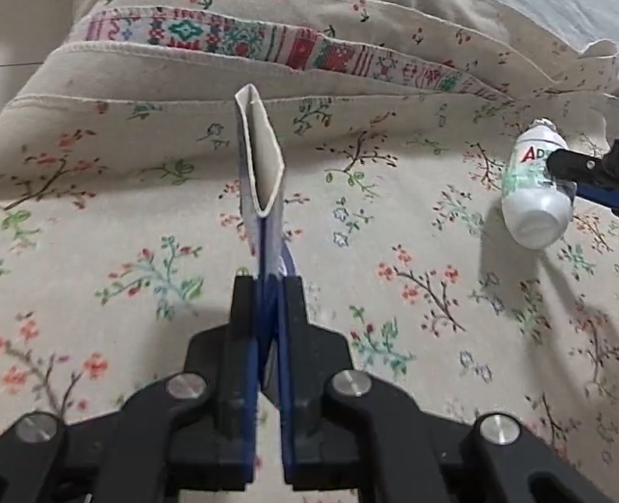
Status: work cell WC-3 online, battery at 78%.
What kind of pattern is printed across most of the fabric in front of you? Floral
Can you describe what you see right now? My black gripper is holding a thin, folded pouch-like item above a cream cloth with a flower print, while another gripper at the right holds a small white bottle.
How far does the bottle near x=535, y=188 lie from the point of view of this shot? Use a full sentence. The camera sees the bottle near x=535, y=188 at a depth of 11.0 inches.
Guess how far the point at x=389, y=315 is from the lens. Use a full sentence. The point at x=389, y=315 has a depth from the camera of 9.9 inches.
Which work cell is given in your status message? The work cell is WC-3.
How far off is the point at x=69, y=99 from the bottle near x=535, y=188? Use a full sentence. Between the bottle near x=535, y=188 and the point at x=69, y=99, the distance is 10.7 inches.
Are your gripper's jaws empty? No
